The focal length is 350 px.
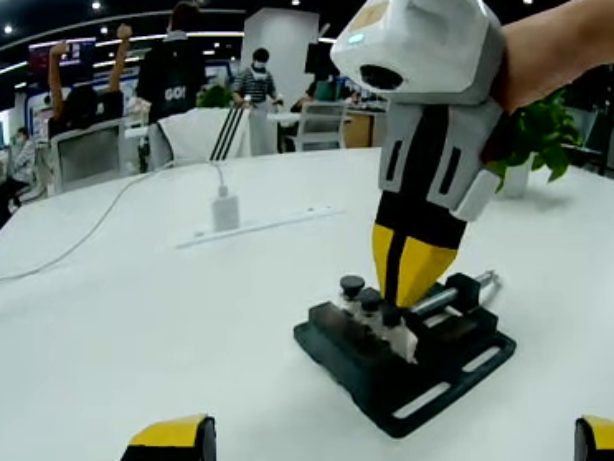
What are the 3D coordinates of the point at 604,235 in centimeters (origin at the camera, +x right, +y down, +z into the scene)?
(61.5, -1.0, 53.6)

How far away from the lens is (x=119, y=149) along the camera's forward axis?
184.9cm

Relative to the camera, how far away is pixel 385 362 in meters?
0.203

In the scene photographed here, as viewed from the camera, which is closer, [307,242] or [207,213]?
[307,242]

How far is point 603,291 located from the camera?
13.22 inches

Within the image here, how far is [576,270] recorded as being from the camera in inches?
15.51

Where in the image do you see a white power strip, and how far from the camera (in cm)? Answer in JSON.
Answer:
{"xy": [258, 230], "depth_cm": 53.8}

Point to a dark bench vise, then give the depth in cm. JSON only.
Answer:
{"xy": [418, 369], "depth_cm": 22.3}

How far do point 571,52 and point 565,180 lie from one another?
1251mm

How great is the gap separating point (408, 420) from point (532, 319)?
0.199 meters

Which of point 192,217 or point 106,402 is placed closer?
point 106,402

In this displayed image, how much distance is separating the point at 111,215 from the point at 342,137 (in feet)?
9.805

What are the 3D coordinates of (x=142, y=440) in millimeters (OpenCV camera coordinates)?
(-55, 60, 84)

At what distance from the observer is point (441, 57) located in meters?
0.133

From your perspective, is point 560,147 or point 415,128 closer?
point 415,128

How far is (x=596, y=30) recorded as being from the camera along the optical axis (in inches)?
4.71

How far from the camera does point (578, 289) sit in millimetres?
343

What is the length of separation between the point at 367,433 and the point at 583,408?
175 mm

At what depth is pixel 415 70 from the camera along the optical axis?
0.142 metres
